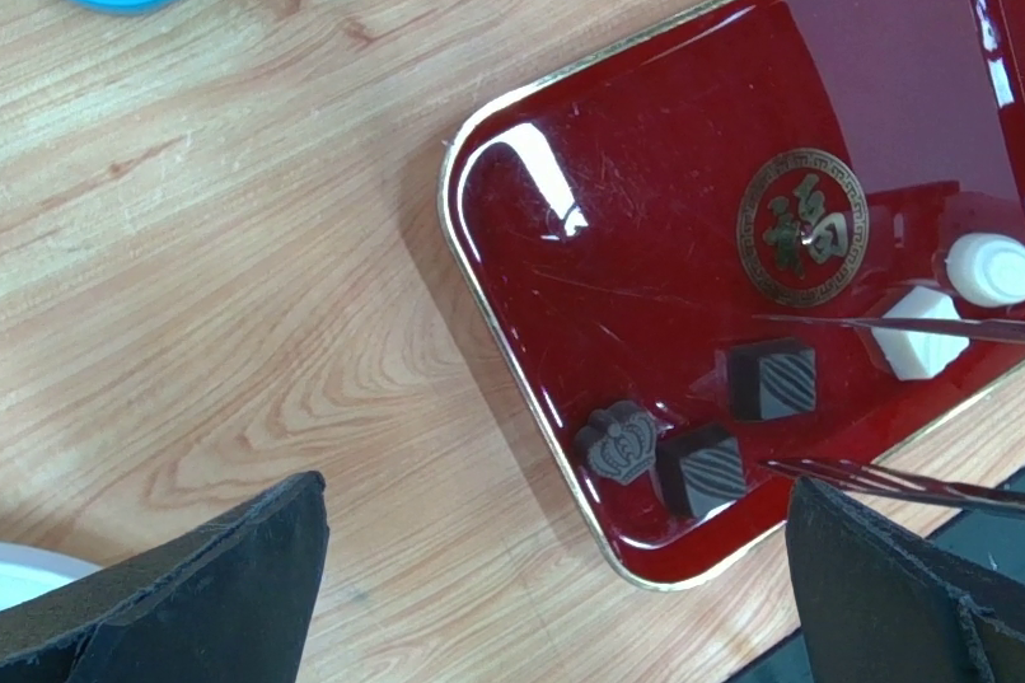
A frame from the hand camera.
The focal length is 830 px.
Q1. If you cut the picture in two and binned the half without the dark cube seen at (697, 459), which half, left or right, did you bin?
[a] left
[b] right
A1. a

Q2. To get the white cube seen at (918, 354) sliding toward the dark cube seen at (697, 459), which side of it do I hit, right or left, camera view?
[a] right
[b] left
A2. a

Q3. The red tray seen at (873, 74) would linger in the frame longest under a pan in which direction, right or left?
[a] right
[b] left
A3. a

